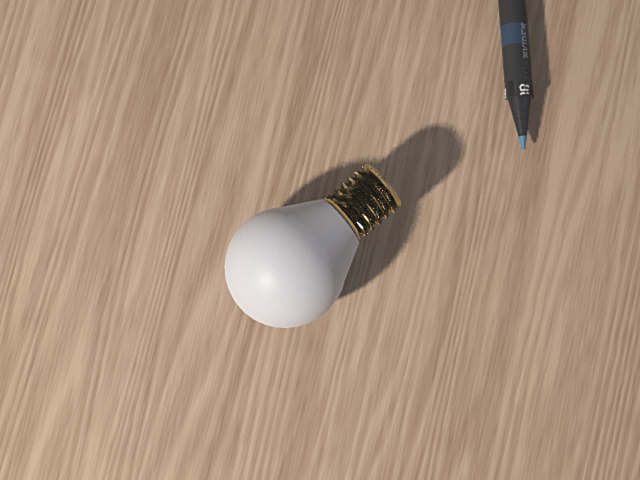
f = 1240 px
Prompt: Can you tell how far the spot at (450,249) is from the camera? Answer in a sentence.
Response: In camera coordinates, the spot at (450,249) has a depth of 23.0 in.

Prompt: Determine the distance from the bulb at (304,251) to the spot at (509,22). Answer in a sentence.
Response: The distance separating the bulb at (304,251) and the spot at (509,22) is roughly 6.2 in.

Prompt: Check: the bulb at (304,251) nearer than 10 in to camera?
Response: No

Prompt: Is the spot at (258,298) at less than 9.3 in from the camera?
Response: No

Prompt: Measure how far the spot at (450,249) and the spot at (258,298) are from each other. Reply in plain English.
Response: Straight-line distance, the spot at (450,249) to the spot at (258,298): 4.1 in.

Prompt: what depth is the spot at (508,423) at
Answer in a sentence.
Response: The depth of the spot at (508,423) is 22.5 in.

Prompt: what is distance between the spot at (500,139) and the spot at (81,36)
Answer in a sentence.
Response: The straight-line distance between the spot at (500,139) and the spot at (81,36) is 8.1 in.

